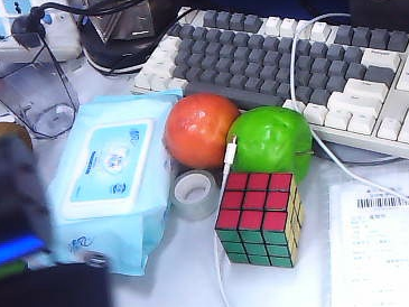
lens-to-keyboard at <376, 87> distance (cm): 47.8
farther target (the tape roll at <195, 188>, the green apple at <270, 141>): tape roll
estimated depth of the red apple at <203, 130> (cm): 47.9
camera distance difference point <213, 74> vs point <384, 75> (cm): 8.3
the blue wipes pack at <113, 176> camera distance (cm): 50.1
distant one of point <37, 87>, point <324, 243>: point <37, 87>
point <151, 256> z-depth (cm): 48.4
